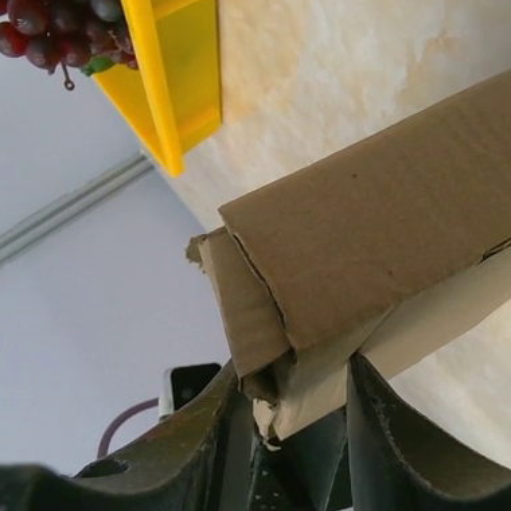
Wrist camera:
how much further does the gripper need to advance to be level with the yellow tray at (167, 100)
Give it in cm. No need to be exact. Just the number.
24
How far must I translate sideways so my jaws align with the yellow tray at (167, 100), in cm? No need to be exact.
left: 10
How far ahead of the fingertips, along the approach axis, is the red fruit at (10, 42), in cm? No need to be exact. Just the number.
24
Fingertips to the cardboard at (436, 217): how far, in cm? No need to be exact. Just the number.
6
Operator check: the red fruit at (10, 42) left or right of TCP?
left
